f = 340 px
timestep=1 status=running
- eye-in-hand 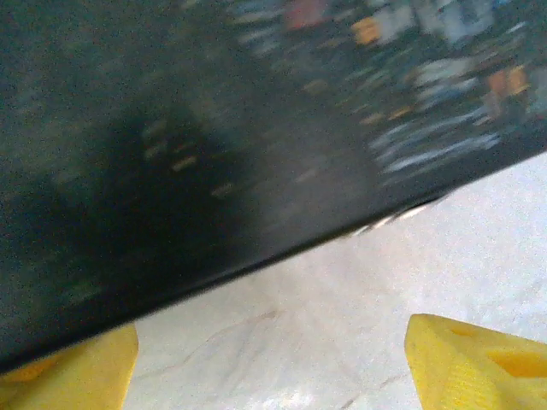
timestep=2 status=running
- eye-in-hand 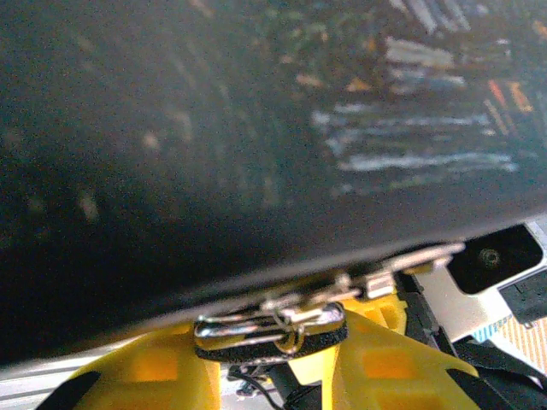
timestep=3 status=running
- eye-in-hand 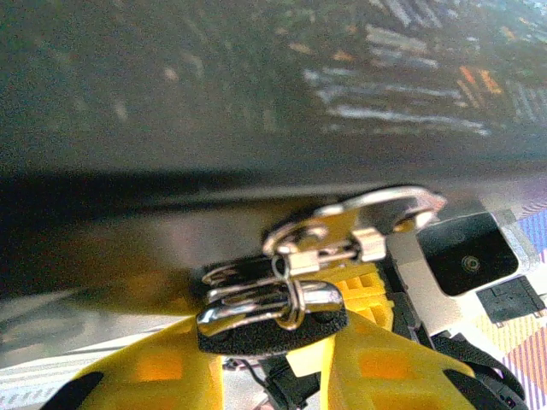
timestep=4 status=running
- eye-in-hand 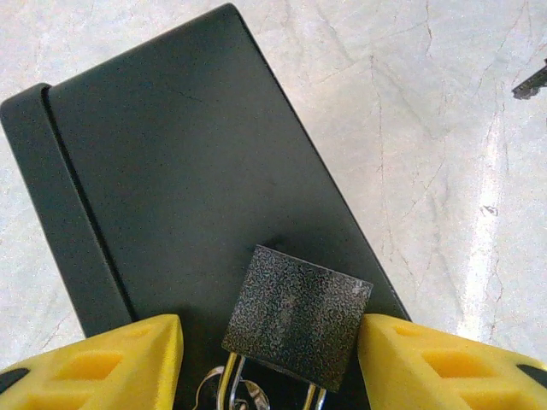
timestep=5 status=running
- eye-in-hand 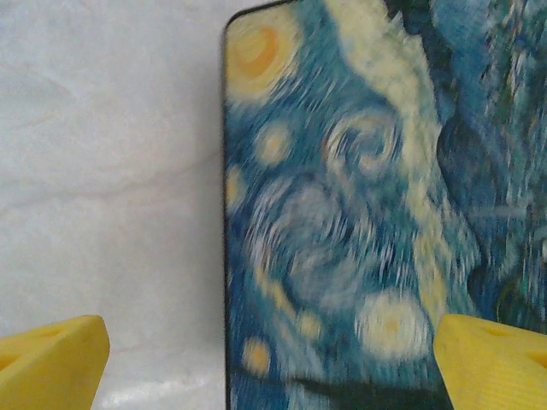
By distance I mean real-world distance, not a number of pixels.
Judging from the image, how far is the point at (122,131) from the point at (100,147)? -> 18 mm
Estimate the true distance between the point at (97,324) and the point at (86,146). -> 159 mm
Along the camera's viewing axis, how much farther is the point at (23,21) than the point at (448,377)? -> 112 mm
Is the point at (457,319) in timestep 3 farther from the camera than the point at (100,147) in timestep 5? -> no
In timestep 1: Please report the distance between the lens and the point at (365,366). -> 145 mm
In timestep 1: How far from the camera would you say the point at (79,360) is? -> 67 mm
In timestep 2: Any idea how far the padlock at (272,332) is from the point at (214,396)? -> 26 mm
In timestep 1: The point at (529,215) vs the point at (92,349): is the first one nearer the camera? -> no
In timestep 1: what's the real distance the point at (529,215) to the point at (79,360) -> 216 mm
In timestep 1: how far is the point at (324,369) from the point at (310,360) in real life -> 8 mm
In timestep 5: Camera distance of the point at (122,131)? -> 220 mm
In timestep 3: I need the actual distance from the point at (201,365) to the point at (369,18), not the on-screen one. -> 71 mm
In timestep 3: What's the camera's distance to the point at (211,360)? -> 77 mm
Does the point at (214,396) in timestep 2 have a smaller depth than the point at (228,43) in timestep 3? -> no
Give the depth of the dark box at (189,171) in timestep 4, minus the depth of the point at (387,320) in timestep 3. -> -56 mm
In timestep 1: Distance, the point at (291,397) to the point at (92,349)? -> 90 mm
